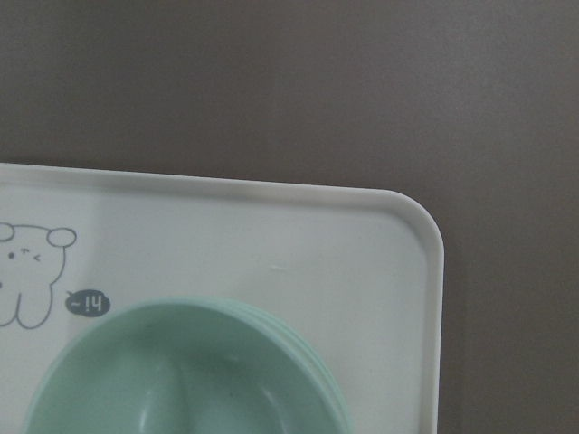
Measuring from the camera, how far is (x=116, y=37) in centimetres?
27.7

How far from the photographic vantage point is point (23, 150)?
0.887 feet

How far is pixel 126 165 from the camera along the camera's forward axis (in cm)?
26.2

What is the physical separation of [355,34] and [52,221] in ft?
0.728

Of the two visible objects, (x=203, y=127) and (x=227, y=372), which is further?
(x=203, y=127)

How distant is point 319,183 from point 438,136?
75 millimetres

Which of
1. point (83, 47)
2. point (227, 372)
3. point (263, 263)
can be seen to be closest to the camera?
point (227, 372)

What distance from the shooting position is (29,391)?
0.244 metres

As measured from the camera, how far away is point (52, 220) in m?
0.260

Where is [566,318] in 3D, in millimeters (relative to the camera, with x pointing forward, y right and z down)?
(224, 149, 56)

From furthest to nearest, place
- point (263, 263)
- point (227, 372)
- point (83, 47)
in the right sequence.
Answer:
point (83, 47) > point (263, 263) > point (227, 372)

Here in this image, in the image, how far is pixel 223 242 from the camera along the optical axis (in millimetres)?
247

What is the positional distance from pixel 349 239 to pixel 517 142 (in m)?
0.112

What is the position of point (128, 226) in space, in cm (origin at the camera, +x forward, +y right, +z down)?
(25.4, -9.8, 0.7)

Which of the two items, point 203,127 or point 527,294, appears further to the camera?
point 203,127

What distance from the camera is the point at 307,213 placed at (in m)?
0.245

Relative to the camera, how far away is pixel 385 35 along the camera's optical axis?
26.0cm

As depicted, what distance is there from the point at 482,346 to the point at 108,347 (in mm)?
194

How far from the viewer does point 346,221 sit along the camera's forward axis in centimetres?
24.2

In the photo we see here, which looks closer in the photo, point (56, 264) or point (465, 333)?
point (465, 333)

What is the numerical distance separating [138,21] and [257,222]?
0.159 metres

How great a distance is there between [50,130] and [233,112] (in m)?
0.121

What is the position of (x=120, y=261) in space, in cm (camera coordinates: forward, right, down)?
(25.1, -10.2, 2.8)
